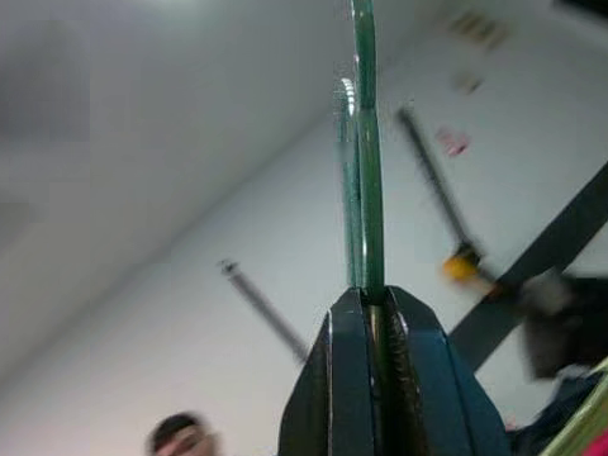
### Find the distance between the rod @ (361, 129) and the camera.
0.105 m.

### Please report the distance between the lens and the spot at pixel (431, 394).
0.071 m.

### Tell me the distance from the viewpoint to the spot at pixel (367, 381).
0.073 m.

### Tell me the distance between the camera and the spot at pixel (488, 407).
0.072 m.

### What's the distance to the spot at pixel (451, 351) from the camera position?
0.078 m.

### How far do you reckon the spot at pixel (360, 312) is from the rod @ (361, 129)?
0.039 m.

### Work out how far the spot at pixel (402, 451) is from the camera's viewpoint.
0.070 m.

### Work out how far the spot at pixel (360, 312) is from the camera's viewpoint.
0.088 m.

